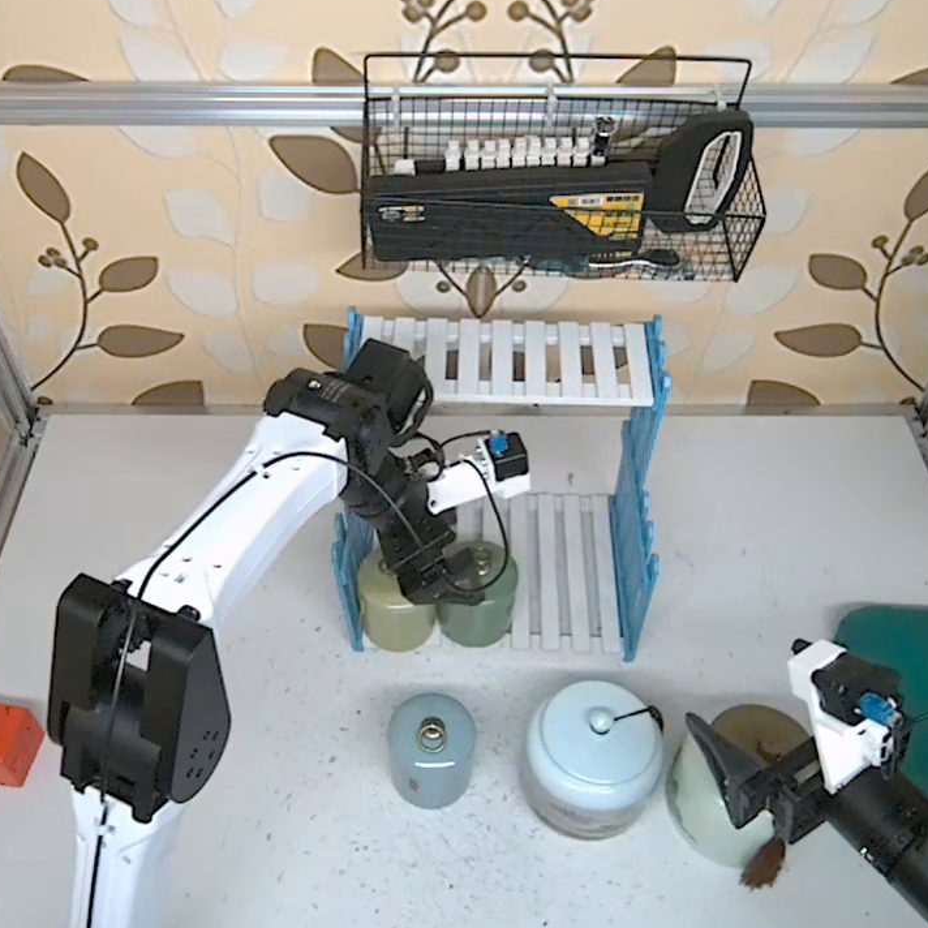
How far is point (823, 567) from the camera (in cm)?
107.4
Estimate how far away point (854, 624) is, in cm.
98.6
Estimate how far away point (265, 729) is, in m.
0.96
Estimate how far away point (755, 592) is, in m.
1.06
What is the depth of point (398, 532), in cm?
80.1
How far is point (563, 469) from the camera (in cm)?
118.0
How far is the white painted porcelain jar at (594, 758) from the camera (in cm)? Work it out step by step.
Opposite edges: (594, 679), (594, 838)
Real size ≈ 13.5 cm
Size in pixels = 838 − 679 = 159 px
Focal length ≈ 960 px
Distance from the camera = focal length × real size / size in pixels = 960 × 13.5 / 159 = 81.5 cm
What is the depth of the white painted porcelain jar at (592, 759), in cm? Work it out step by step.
Opposite edges: (522, 759), (662, 759)
Real size ≈ 12.0 cm
Size in pixels = 662 − 522 = 140 px
Distance from the camera = focal length × real size / size in pixels = 960 × 12.0 / 140 = 82.3 cm
